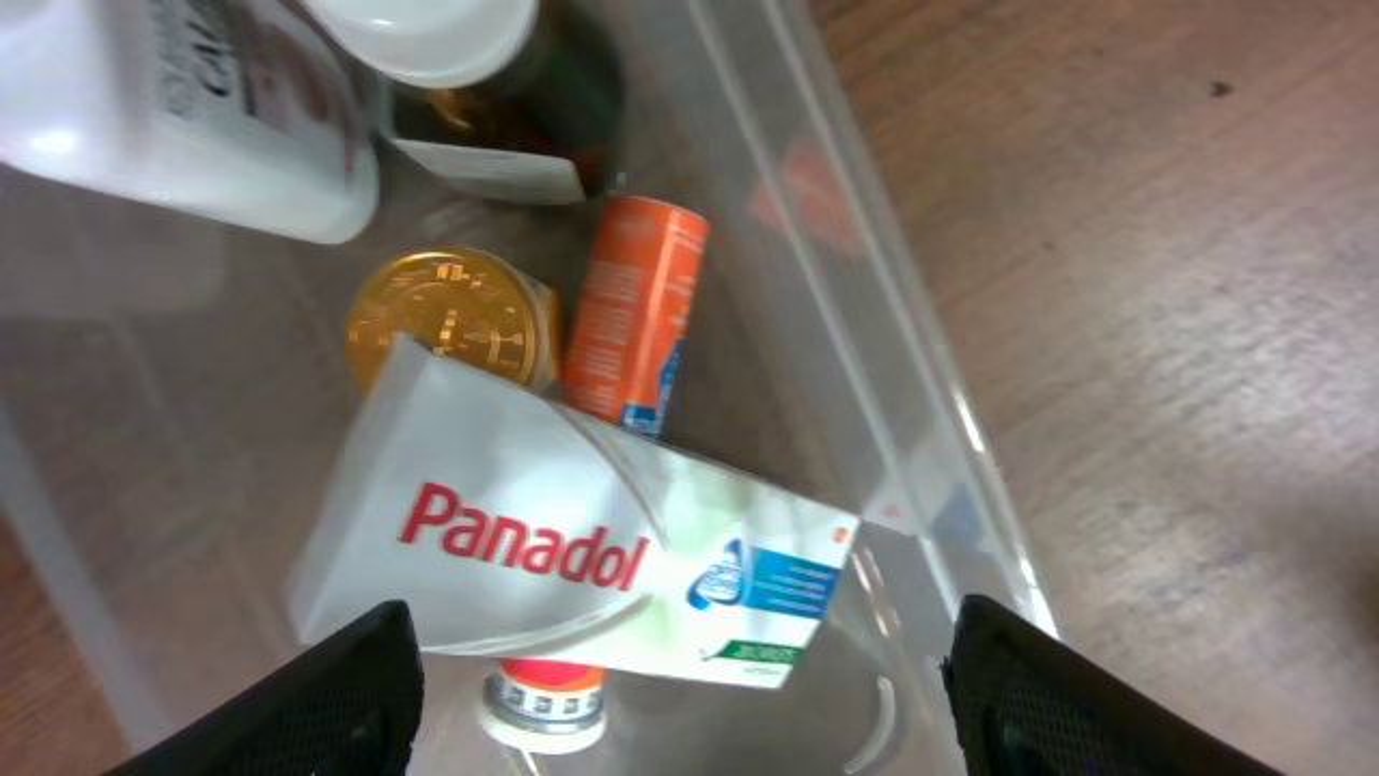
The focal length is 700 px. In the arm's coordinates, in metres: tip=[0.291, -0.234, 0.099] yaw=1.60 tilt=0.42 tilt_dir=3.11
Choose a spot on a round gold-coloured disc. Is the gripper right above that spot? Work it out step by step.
Round gold-coloured disc: pixel (447, 298)
Spot straight below the gripper: (680, 535)
Error right in the picture ≈ -0.049 m
Error up in the picture ≈ 0.050 m
Picture right, in the arm's axes = (cos(yaw), sin(yaw)) = (cos(1.60), sin(1.60)) = (-0.029, 1.000)
Picture up, in the arm's axes = (-sin(yaw), cos(yaw)) = (-1.000, -0.029)
Move = error right · picture right + error up · picture up = -0.049 · (-0.029, 1.000) + 0.050 · (-1.000, -0.029) = (-0.049, -0.050) m
Goal = tip + move = (0.291, -0.234) + (-0.049, -0.050) = (0.242, -0.284) m
Length of the move = √((-0.049)² + (-0.050)²) = 0.070 m
Lined up (within 0.02 m)? 0.070 ≥ 0.02, so no
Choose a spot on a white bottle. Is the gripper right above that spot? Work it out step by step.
White bottle: pixel (179, 104)
Spot straight below the gripper: (680, 535)
Error right in the picture ≈ -0.084 m
Error up in the picture ≈ 0.079 m
Picture right, in the arm's axes = (cos(yaw), sin(yaw)) = (cos(1.60), sin(1.60)) = (-0.029, 1.000)
Picture up, in the arm's axes = (-sin(yaw), cos(yaw)) = (-1.000, -0.029)
Move = error right · picture right + error up · picture up = -0.084 · (-0.029, 1.000) + 0.079 · (-1.000, -0.029) = (-0.077, -0.086) m
Goal = tip + move = (0.291, -0.234) + (-0.077, -0.086) = (0.214, -0.320) m
Length of the move = √((-0.077)² + (-0.086)²) = 0.115 m
Lined up (within 0.02 m)? 0.115 ≥ 0.02, so no
